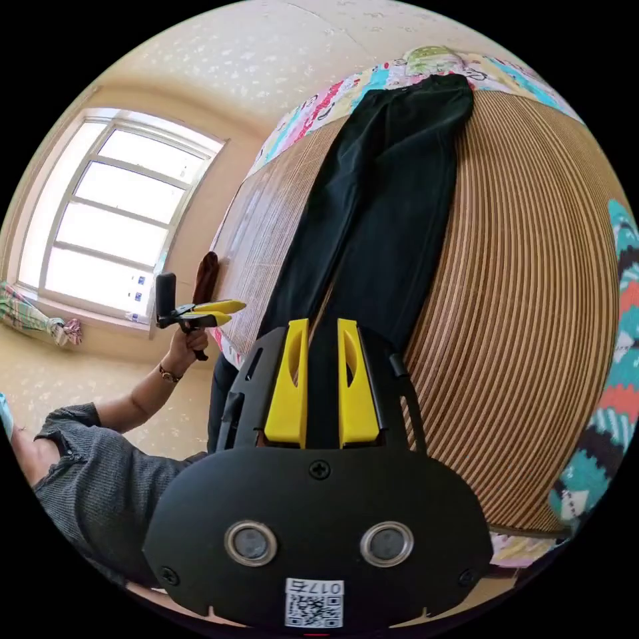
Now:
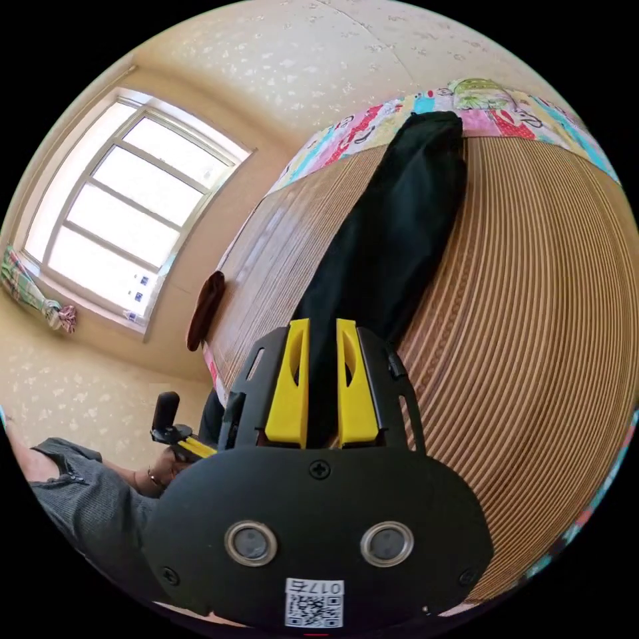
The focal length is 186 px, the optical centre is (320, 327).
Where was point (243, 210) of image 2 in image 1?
[225, 198]
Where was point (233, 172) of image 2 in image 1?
[210, 164]
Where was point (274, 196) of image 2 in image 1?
[252, 179]
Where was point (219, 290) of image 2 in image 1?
[214, 269]
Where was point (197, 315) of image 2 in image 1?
[198, 294]
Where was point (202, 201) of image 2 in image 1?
[184, 196]
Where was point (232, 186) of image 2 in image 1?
[211, 177]
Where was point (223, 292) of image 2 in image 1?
[219, 270]
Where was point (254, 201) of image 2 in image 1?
[234, 187]
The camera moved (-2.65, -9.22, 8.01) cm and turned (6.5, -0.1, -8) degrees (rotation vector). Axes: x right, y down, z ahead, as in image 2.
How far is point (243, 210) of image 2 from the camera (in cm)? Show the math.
Same point in image 1: (225, 198)
Lens distortion: too large to triangulate
Estimated depth ≈ 125.1 cm
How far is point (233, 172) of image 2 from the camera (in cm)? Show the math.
Same point in image 1: (210, 164)
Lens distortion: too large to triangulate
Estimated depth ≈ 107.9 cm
